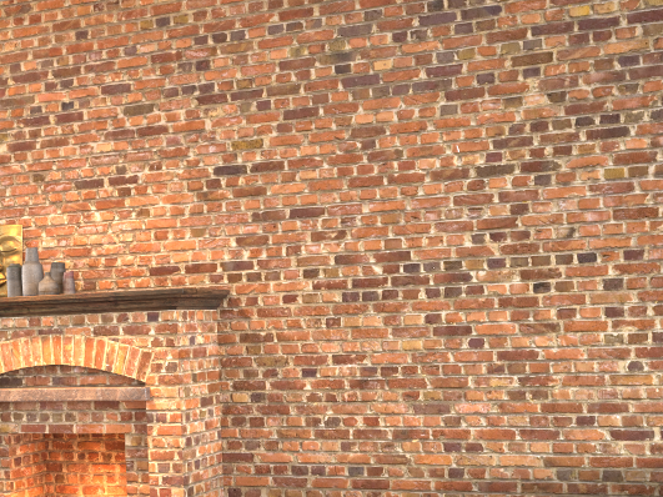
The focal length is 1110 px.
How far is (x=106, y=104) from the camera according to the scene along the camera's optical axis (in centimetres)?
749

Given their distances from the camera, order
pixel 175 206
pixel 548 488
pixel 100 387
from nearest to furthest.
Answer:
pixel 548 488 → pixel 100 387 → pixel 175 206

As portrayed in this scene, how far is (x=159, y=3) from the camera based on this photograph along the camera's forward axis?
291 inches

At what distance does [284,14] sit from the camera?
707cm

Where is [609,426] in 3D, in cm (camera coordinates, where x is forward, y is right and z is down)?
(625, 157, 100)

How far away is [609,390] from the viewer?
626 centimetres

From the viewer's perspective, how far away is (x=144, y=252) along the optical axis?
734cm

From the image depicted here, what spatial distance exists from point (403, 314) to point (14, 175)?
2.98 m

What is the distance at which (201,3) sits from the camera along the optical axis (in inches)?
286

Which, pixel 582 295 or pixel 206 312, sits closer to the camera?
pixel 582 295

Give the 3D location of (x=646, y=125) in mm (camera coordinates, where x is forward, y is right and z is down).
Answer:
(6284, 1727, -665)

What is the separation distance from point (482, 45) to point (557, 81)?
492mm

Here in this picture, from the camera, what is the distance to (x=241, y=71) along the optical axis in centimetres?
715

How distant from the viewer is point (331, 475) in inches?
268

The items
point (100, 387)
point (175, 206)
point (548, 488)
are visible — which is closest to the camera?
point (548, 488)

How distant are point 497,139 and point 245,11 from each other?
6.02 ft

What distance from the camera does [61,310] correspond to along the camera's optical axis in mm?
6871

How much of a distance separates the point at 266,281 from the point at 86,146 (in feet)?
5.29

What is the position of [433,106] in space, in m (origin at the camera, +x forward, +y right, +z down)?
(6.71, 0.60, -0.83)

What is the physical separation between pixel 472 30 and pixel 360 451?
2.58 meters

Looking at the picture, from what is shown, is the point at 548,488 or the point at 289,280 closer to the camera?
the point at 548,488

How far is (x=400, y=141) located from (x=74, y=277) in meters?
2.44

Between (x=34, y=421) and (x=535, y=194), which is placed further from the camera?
(x=34, y=421)
